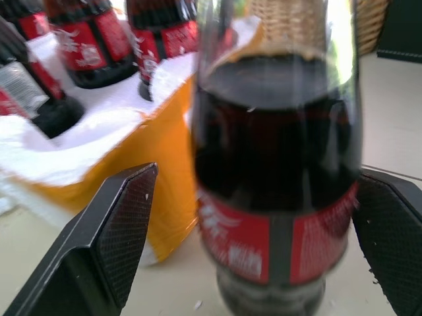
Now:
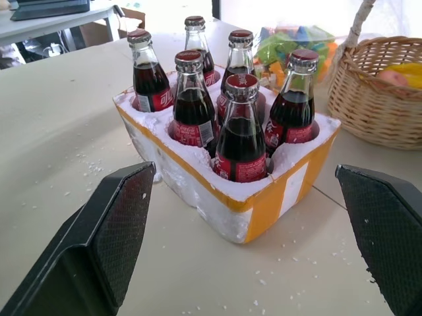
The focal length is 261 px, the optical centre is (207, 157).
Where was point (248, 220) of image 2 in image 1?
hidden
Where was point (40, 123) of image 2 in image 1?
out of view
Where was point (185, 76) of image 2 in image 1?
out of view
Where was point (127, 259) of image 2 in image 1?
on the gripper
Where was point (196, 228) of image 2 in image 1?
hidden
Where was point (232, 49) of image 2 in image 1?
out of view
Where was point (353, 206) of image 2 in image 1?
on the gripper
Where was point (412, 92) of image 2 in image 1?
out of view
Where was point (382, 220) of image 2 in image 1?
on the gripper
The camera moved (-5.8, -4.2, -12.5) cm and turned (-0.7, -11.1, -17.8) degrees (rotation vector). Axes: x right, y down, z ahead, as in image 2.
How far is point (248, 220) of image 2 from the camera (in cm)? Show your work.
Same point in image 1: hidden, so can't triangulate
Estimated depth ≈ 24.3 cm
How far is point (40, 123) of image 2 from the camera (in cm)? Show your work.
Same point in image 1: out of view, so can't triangulate
Estimated depth ≈ 48.8 cm
